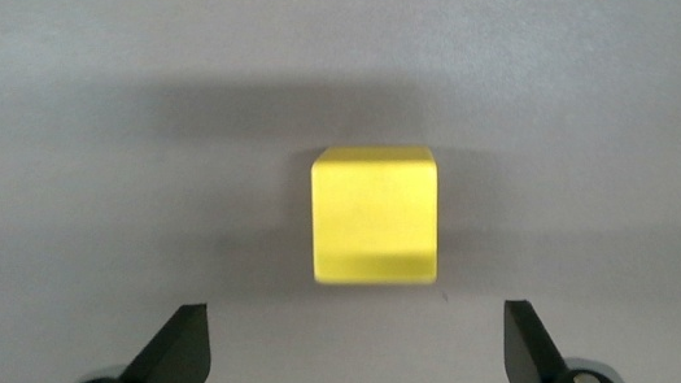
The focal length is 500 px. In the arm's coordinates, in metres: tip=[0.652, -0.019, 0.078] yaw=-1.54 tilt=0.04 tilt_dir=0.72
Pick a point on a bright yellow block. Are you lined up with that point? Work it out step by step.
Bright yellow block: at (374, 194)
Where the gripper would land: (363, 274)
Gap right in the picture ≈ 0.004 m
Gap up in the picture ≈ 0.032 m
Picture right, in the arm's axes = (cos(yaw), sin(yaw)) = (cos(-1.54), sin(-1.54)) = (0.031, -1.000)
Picture up, in the arm's axes = (-sin(yaw), cos(yaw)) = (1.000, 0.031)
Move = gap right · picture right + gap up · picture up = 0.004 · (0.031, -1.000) + 0.032 · (1.000, 0.031) = (0.032, -0.003) m
Target = tip + move = (0.652, -0.019) + (0.032, -0.003) = (0.684, -0.022) m
Distance to move = √(0.032² + (-0.003)²) = 0.032 m
Lined up (within 0.02 m)? 0.032 ≥ 0.02, so no
